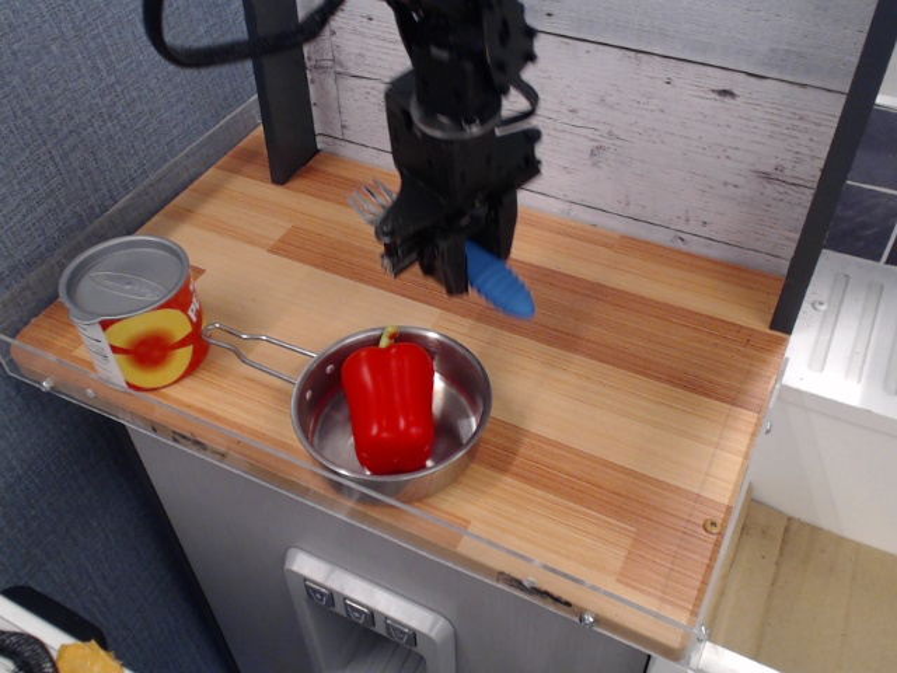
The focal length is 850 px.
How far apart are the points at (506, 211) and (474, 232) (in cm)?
3.7
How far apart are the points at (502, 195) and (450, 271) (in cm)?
4.6
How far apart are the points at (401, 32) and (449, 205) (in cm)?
8.3
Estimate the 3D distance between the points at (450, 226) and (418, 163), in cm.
3.5
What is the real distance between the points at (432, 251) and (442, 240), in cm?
1.1
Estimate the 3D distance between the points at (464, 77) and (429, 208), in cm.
7.2
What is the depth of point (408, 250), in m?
0.41
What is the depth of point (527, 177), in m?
0.44
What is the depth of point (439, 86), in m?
0.35
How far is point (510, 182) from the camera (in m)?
0.42
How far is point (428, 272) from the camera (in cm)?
45.5
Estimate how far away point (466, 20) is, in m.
0.35
